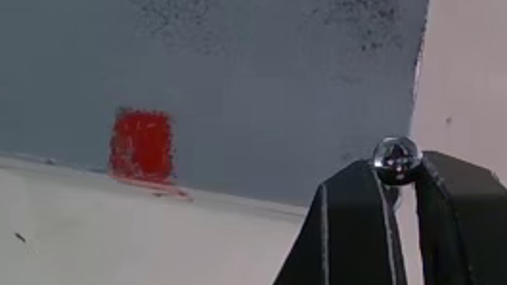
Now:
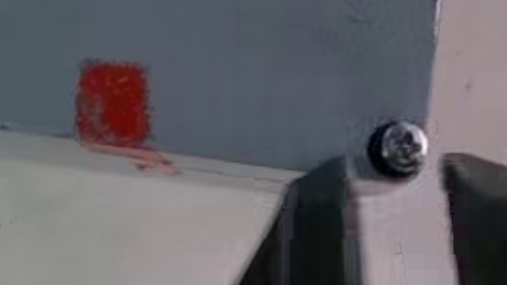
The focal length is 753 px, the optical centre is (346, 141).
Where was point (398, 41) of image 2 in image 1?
[386, 100]
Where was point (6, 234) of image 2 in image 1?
[32, 249]
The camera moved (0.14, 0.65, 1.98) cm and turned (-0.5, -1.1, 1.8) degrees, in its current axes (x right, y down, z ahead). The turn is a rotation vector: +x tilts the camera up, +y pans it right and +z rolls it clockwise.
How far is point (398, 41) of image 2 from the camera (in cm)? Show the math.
Match in image 1: (386, 100)
Lens distortion: small
With the camera's turn undone = (386, 100) rotated by (0.5, 1.1, -1.8) degrees = (399, 92)
Disparity in y = 92 − 41 = 51 px
Pixels from centre = 92 − 141 = -49 px
Depth = (focal length × move down − pixels from centre × move ahead) / disparity = (753 × 0.65 − (-49) × 1.98) / 51 = (489.45 − (-97.02)) / 51 = 586.47 / 51 = 11.5 cm
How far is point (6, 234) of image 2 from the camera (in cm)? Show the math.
Match in image 1: (32, 249)
Lens distortion: small
With the camera's turn undone = (32, 249) rotated by (0.5, 1.1, -1.8) degrees = (53, 251)
Disparity in x = 53 − 6 = 47 px
Pixels from centre = 53 − 346 = -293 px
Depth = (focal length × move right − pixels from centre × move ahead) / disparity = (753 × 0.14 − (-293) × 1.98) / 47 = (105.42 − (-580.14)) / 47 = 685.56 / 47 = 14.6 cm
